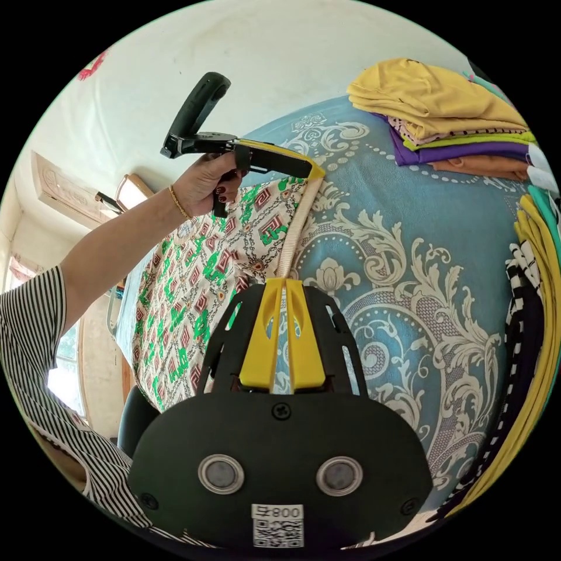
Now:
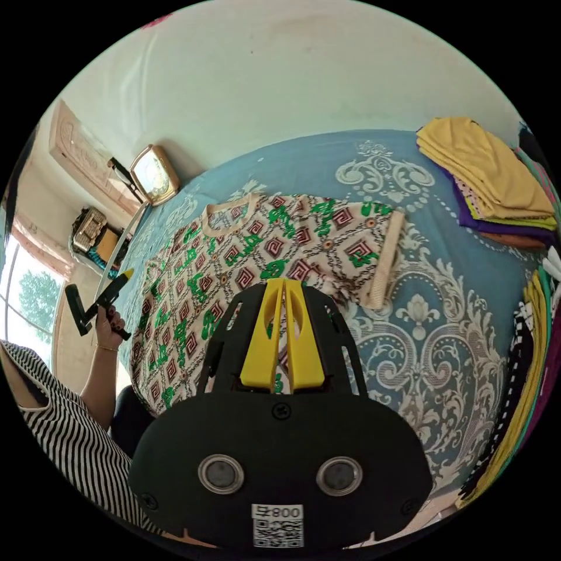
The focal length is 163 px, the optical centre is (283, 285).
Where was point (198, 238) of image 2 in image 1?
[171, 247]
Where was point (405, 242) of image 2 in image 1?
[319, 204]
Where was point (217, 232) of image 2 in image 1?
[182, 240]
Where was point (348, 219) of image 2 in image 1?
[266, 198]
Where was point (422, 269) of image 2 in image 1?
[335, 227]
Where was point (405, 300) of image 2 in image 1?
[314, 268]
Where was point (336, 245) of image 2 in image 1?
[253, 227]
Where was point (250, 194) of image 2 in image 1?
hidden
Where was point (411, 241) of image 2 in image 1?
[326, 201]
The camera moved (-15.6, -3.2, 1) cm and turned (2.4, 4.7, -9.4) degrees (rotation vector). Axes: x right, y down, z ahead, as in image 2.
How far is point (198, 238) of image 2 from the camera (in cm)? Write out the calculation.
In image 1: (171, 247)
Lens distortion: too large to triangulate
Depth ~ 46.4 cm
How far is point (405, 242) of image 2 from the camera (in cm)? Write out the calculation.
In image 1: (319, 204)
Lens distortion: too large to triangulate
Depth ~ 23.1 cm
